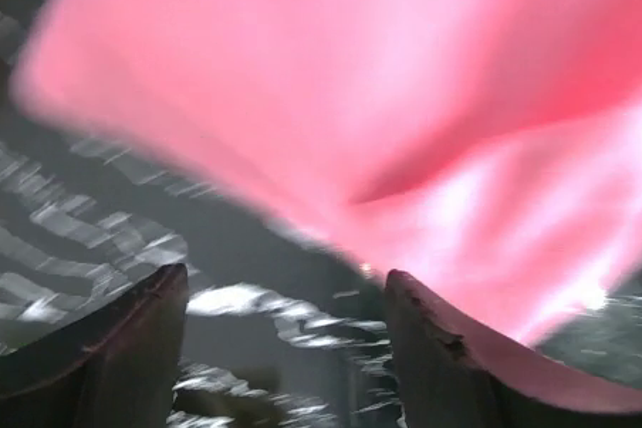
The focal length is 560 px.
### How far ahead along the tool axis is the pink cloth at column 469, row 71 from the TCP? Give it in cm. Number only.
3.4

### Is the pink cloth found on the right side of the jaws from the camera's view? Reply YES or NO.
YES

